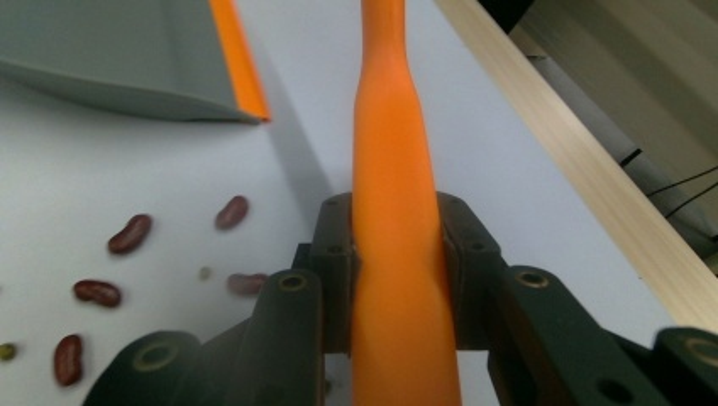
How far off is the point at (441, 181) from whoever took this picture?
About 197 mm from the camera.
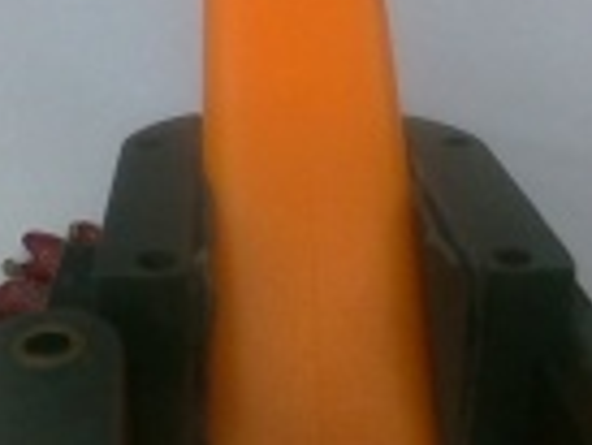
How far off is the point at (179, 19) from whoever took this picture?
About 258 mm from the camera.
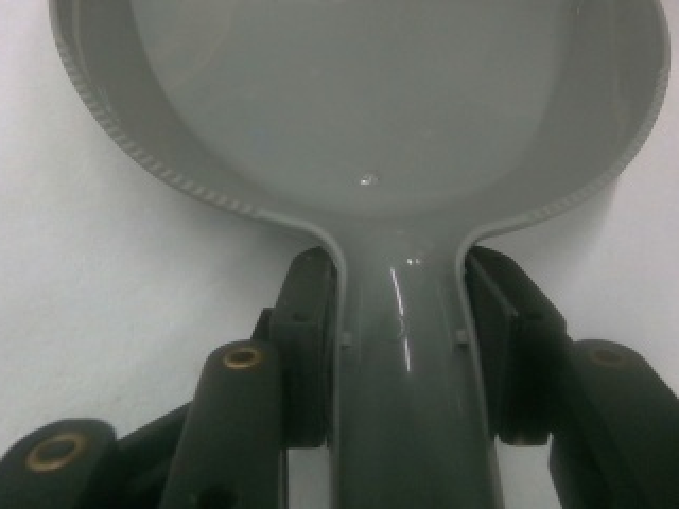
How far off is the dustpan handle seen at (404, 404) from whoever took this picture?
About 78 mm from the camera.
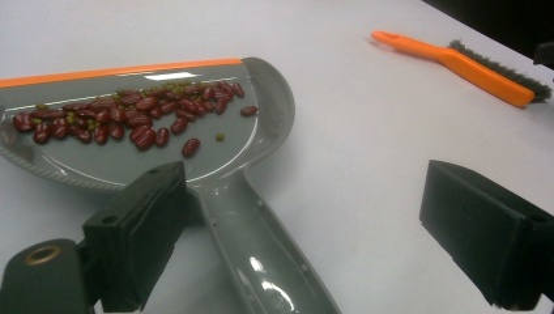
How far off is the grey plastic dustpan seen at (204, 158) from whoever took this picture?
About 185 mm from the camera.
